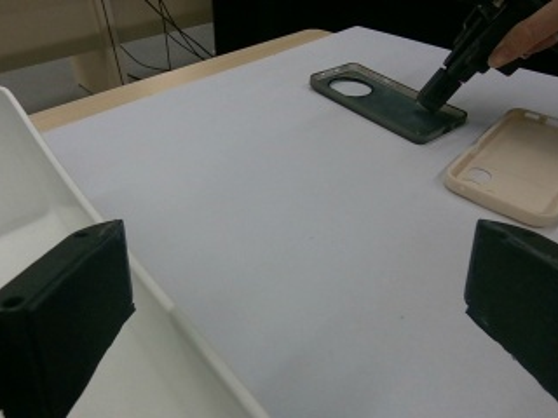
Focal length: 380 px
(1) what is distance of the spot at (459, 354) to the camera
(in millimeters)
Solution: about 201 mm
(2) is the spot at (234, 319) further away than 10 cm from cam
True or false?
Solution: true
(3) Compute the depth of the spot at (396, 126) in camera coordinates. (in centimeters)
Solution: about 37.6 cm
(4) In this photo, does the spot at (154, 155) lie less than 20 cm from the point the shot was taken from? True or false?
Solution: false
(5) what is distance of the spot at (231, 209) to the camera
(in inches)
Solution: about 11.1 in
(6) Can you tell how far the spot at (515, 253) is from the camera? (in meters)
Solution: about 0.081 m
